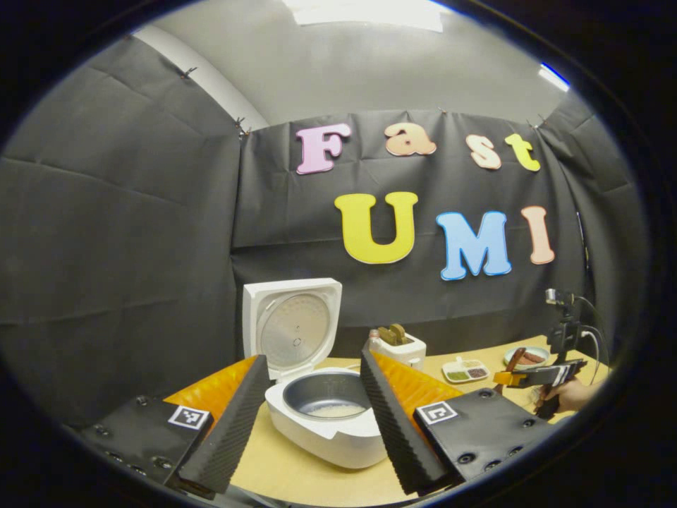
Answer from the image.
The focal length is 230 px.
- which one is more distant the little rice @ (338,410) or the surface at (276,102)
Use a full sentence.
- Given the little rice @ (338,410) and the surface at (276,102), the farther one from the lens is the surface at (276,102).
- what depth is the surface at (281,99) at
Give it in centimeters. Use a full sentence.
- The estimated depth of the surface at (281,99) from the camera is 234 cm.
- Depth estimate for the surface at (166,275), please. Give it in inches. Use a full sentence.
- The range from the camera to the surface at (166,275) is 24 in.
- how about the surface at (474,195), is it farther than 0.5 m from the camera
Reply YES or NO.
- YES
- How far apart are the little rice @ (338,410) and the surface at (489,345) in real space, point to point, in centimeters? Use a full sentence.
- The segment joining the little rice @ (338,410) and the surface at (489,345) has a length of 76 cm.
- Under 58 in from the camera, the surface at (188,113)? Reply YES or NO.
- YES
